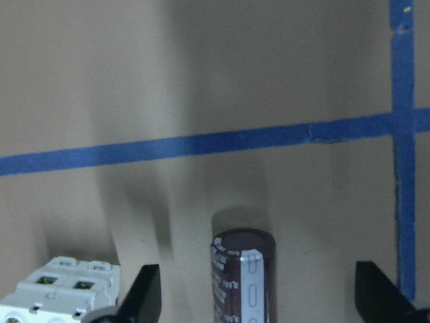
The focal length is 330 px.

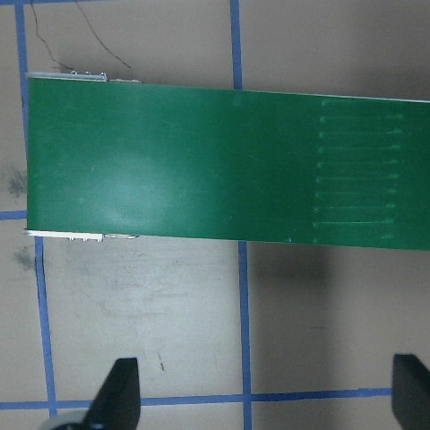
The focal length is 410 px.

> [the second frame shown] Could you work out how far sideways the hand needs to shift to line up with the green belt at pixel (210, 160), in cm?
3.3 centimetres to the left
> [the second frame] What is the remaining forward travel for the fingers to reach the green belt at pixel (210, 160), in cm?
around 26.5 centimetres
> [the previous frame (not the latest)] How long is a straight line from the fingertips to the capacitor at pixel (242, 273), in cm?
around 2.2 centimetres
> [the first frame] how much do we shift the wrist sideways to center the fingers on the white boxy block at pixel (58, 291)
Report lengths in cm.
8.9 centimetres to the left
